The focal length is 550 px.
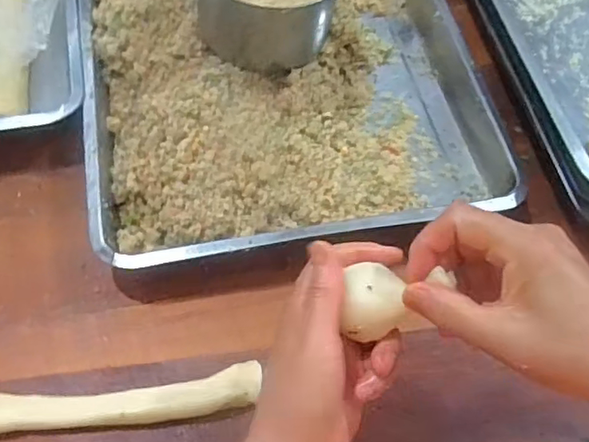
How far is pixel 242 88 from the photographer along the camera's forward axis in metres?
0.546

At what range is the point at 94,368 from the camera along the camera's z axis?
44.7 centimetres

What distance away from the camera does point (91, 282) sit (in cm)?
48.5

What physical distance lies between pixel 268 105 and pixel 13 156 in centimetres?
25.8

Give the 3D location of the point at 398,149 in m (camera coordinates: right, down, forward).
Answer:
(0.102, -0.069, 0.562)

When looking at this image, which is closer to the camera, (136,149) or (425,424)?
(425,424)

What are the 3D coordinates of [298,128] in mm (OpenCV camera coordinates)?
(3, -91, 556)

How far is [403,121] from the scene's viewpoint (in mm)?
592

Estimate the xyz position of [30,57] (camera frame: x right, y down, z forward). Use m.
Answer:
(-0.277, -0.170, 0.576)

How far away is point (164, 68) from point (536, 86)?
0.353 metres

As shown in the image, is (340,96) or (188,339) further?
(340,96)

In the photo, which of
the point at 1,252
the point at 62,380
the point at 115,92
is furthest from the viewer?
the point at 115,92

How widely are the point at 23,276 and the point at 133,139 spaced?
16.3cm

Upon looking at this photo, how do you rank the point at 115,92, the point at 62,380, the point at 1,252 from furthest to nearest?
the point at 115,92, the point at 1,252, the point at 62,380

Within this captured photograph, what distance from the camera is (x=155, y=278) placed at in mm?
479

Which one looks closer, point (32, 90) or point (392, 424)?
point (392, 424)

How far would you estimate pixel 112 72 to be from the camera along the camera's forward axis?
57.0 cm

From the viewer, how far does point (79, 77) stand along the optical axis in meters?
0.543

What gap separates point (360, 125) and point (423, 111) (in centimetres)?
7.1

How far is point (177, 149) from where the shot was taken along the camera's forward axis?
0.488 meters

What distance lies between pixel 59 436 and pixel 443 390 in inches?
12.44

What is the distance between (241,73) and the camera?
550mm

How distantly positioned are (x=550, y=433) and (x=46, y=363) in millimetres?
412
